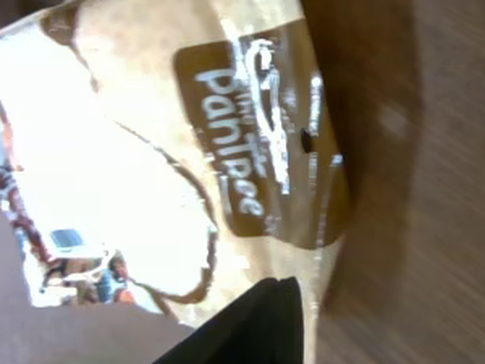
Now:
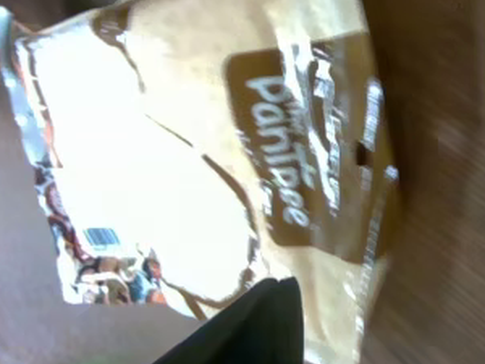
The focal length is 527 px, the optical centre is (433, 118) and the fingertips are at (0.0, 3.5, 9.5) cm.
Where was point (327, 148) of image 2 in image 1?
[277, 137]
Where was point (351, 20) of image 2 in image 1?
[290, 9]
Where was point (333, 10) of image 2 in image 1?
[275, 0]
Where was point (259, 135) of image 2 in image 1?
[210, 127]
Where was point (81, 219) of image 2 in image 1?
[45, 223]
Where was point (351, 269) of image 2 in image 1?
[306, 255]
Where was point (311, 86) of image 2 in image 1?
[258, 77]
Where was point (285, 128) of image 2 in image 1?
[236, 120]
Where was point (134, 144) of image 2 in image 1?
[91, 143]
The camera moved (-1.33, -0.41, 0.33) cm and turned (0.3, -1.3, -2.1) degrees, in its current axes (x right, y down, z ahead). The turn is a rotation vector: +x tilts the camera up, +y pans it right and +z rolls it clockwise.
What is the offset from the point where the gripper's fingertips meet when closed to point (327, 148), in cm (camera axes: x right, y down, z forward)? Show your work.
Same point in image 1: (277, 137)
Lens distortion: small
Without the rotation = (277, 137) rotated by (-0.3, 1.3, 2.1) degrees = (289, 134)
Disparity in x = 289 - 327 = -38 px
Pixels from centre = 289 - 433 = -144 px
Depth = (focal length × move right - pixels from centre × move ahead) / disparity = (527 × (-1.33) - (-144) × 0.33) / (-38) = (-700.91 - (-47.52)) / (-38) = -653.39 / (-38) = 17.2 cm
Right of the camera = (x - centre x) × depth / focal length = (327 - 433) × 17.2 / 527 = -3.5 cm
Down from the camera = (y - centre y) × depth / focal length = (148 - 118) × 17.2 / 527 = 1.0 cm
From the fingertips = (right, down, depth) - fingertips = (-3.5, 1.0, 17.2) - (0.0, 3.5, 9.5) = (-3.5, -2.5, 7.7) cm
Would closing now pinch that exact spot? no
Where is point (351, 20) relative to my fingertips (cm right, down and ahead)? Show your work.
Same point in image 1: (290, 9)
Lens distortion: small
Without the rotation = (290, 9) rotated by (-0.3, 1.3, 2.1) degrees = (307, 8)
Disparity in x = 307 - 351 = -44 px
Pixels from centre = 307 - 433 = -126 px
Depth = (focal length × move right - pixels from centre × move ahead) / disparity = (527 × (-1.33) - (-126) × 0.33) / (-44) = (-700.91 - (-41.58)) / (-44) = -659.33 / (-44) = 15.0 cm
Right of the camera = (x - centre x) × depth / focal length = (351 - 433) × 15.0 / 527 = -2.3 cm
Down from the camera = (y - centre y) × depth / focal length = (20 - 118) × 15.0 / 527 = -2.8 cm
From the fingertips = (right, down, depth) - fingertips = (-2.3, -2.8, 15.0) - (0.0, 3.5, 9.5) = (-2.3, -6.3, 5.5) cm
Would closing now pinch that exact spot? no
